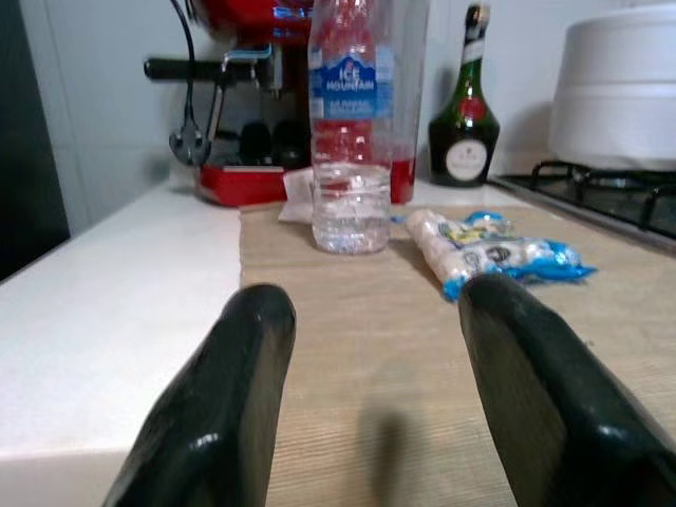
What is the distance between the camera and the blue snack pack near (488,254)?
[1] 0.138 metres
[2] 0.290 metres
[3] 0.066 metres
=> [2] 0.290 metres
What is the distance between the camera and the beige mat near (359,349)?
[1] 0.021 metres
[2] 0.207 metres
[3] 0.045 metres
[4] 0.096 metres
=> [2] 0.207 metres
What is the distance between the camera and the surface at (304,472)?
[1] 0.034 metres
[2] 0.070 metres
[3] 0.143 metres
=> [3] 0.143 metres
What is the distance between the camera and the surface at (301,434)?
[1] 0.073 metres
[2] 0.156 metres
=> [2] 0.156 metres
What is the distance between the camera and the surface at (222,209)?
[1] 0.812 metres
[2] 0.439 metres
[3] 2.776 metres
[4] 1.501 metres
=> [2] 0.439 metres
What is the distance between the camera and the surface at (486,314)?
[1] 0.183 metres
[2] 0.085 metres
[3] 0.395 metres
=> [2] 0.085 metres
